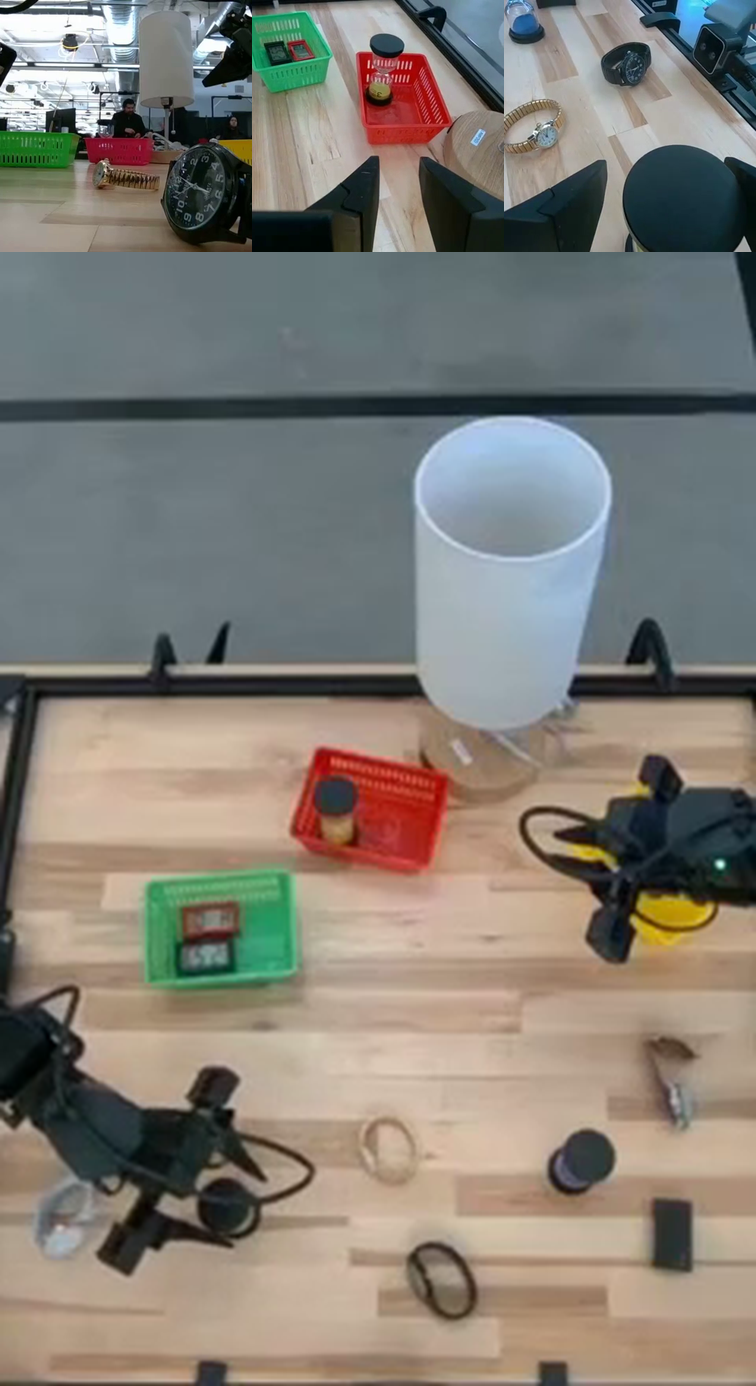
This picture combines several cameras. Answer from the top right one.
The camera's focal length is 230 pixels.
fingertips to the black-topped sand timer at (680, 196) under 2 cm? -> No.
